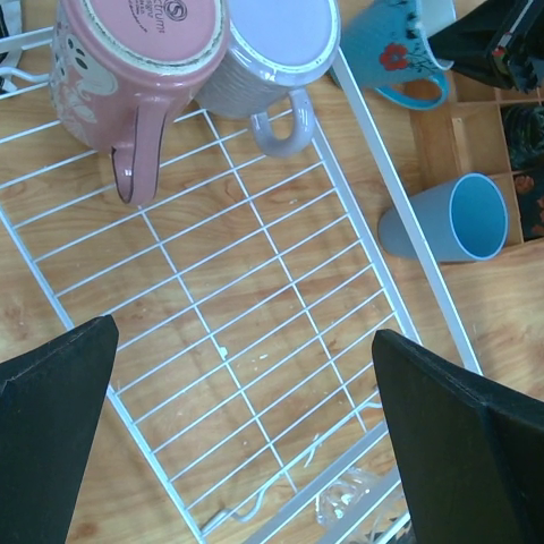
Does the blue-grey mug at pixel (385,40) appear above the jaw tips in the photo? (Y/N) Y.
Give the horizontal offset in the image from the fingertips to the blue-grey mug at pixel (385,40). With respect to the gripper tips, the lateral displacement of the blue-grey mug at pixel (385,40) is 12 cm right.
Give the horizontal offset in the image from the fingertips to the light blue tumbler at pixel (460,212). With respect to the gripper tips, the lateral displacement of the light blue tumbler at pixel (460,212) is 21 cm right.
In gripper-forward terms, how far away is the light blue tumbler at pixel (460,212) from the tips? Along where the gripper points, the separation between its tips and the light blue tumbler at pixel (460,212) is 25 cm.
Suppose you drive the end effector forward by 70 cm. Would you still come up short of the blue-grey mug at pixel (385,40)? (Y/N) N.
